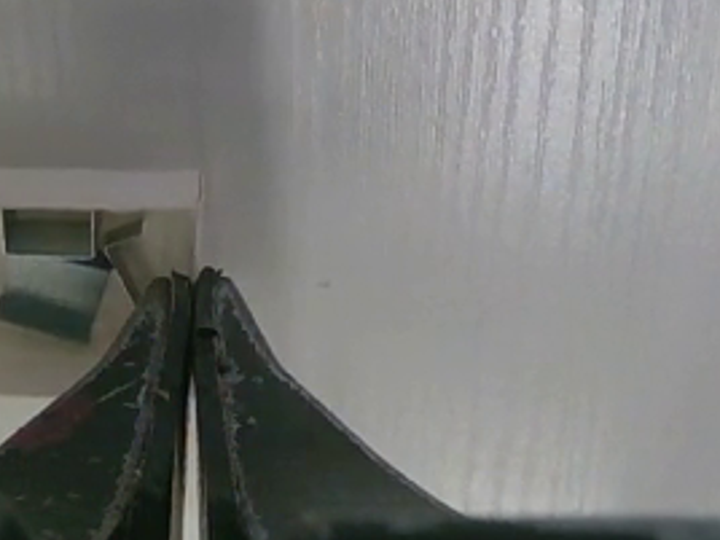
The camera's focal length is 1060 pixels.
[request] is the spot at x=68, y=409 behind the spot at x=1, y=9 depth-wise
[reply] No
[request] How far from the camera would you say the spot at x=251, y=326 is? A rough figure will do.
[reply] Around 12 centimeters.
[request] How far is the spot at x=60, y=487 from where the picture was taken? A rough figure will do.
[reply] 8 centimeters or so.
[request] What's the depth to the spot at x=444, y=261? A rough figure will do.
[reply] Close to 16 centimeters.
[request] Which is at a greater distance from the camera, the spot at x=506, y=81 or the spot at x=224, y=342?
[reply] The spot at x=506, y=81 sits farther back.
